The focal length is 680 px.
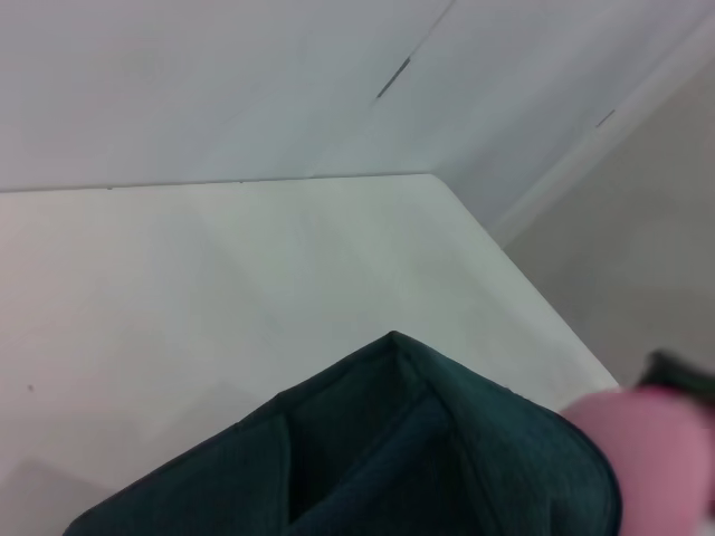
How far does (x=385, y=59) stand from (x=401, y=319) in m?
0.220

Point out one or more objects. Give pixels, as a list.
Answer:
- peach (659,458)

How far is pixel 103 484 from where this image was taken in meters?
0.334

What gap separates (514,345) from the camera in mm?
705

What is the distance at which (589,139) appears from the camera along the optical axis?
1232 mm

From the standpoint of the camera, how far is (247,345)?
0.459 metres

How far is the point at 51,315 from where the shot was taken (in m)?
0.377

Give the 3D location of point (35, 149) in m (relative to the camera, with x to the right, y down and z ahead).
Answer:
(-0.180, -0.070, 0.392)

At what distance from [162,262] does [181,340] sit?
0.062 metres

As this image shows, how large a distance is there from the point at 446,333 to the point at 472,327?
48 millimetres

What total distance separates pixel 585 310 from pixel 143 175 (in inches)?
50.40

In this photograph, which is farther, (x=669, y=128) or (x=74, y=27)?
(x=669, y=128)

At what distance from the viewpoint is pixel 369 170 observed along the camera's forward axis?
0.728 m

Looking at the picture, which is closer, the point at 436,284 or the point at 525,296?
the point at 436,284

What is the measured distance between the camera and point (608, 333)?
1537 millimetres

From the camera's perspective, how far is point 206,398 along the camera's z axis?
408mm

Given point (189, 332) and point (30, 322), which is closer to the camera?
point (30, 322)

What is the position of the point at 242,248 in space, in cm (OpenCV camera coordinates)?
(-8.3, -1.7, 52.3)
